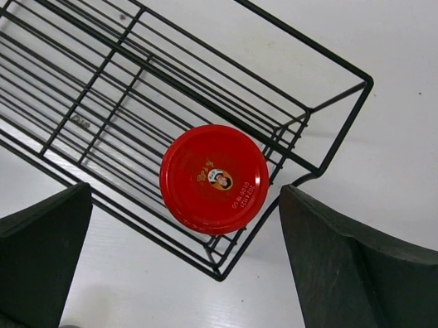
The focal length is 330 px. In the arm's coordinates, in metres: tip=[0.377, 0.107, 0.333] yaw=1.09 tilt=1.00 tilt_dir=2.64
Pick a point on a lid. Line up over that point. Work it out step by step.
Lid: at (214, 178)
Where the gripper would land: (183, 190)
Error right in the picture ~ 0.018 m
Error up in the picture ~ 0.007 m
Picture right, in the arm's axes = (cos(yaw), sin(yaw)) = (cos(1.09), sin(1.09)) = (0.462, 0.887)
Picture up, in the arm's axes = (-sin(yaw), cos(yaw)) = (-0.887, 0.462)
Move = error right * picture right + error up * picture up = 0.018 * (0.462, 0.887) + 0.007 * (-0.887, 0.462) = (0.002, 0.019) m
Target = tip + move = (0.377, 0.107) + (0.002, 0.019) = (0.379, 0.126) m
Distance to move = sqrt(0.002**2 + 0.019**2) = 0.019 m
Lined up before moving (within 0.02 m)? 0.019 < 0.02, so yes
